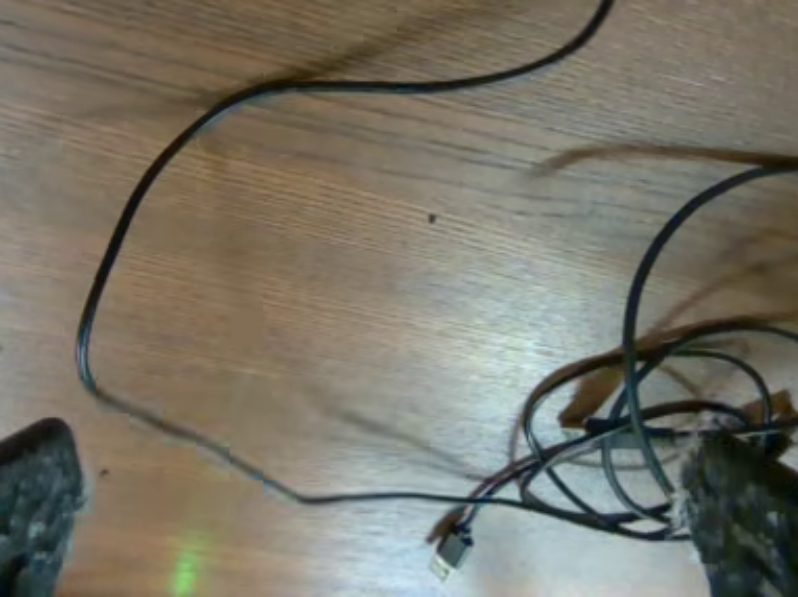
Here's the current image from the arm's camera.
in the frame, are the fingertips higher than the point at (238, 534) Yes.
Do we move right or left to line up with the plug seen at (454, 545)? Right.
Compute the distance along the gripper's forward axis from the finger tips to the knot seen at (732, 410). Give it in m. 0.176 m.
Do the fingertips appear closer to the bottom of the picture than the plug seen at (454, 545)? No.
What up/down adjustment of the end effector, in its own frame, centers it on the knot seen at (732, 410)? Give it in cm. Down by 14.7 cm.
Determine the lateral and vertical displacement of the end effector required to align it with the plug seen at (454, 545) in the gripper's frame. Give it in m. Right by 0.029 m / down by 0.226 m.
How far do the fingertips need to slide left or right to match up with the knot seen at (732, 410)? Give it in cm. Right by 15.7 cm.
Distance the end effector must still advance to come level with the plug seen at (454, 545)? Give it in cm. 16.5 cm.
